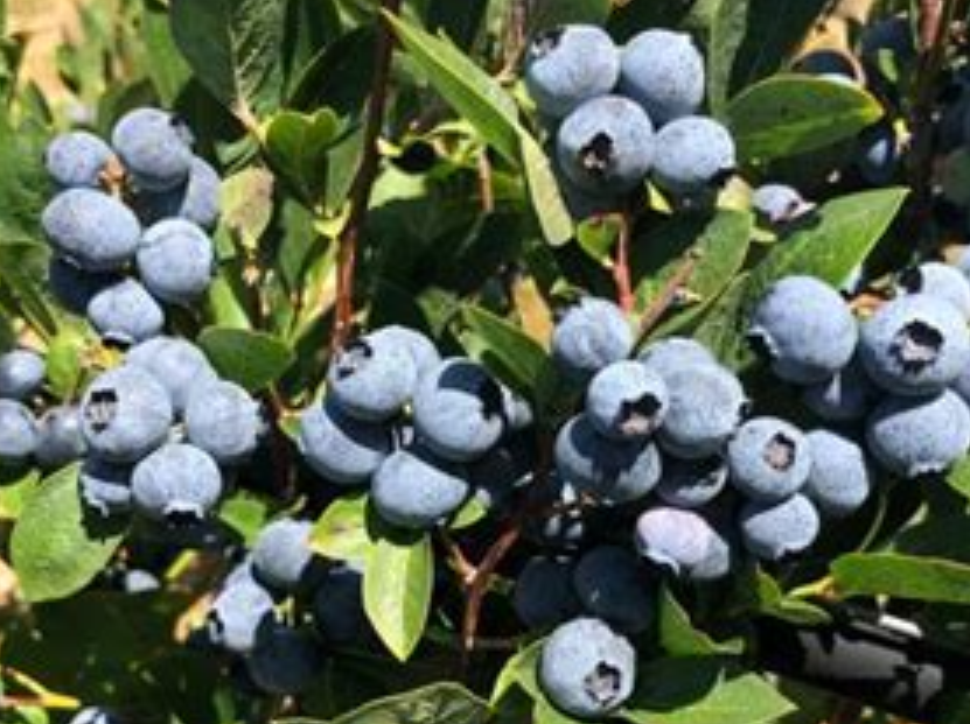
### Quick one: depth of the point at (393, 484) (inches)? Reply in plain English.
The distance between the lens and the point at (393, 484) is 15.4 inches.

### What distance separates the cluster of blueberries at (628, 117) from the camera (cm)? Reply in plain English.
From the viewpoint of this photo, the cluster of blueberries at (628, 117) is 38.1 centimetres away.

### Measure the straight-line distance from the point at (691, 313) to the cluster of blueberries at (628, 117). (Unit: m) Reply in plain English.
The actual distance between the point at (691, 313) and the cluster of blueberries at (628, 117) is close to 0.031 metres.

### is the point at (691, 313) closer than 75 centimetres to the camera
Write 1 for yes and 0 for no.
1

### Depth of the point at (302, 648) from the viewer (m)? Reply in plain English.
Looking through the camera, the point at (302, 648) is about 0.442 metres away.

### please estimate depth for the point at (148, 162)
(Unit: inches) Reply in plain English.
From where the picture was taken, the point at (148, 162) is about 16.6 inches away.

